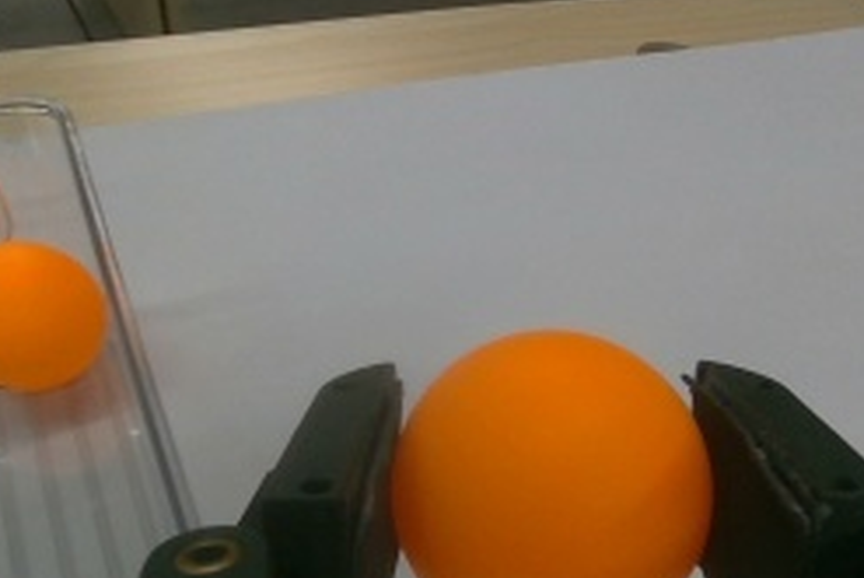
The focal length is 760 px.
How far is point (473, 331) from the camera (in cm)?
26.0
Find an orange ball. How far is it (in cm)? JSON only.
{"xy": [22, 299], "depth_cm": 19.0}
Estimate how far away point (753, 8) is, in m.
0.517
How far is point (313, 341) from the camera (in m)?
0.246
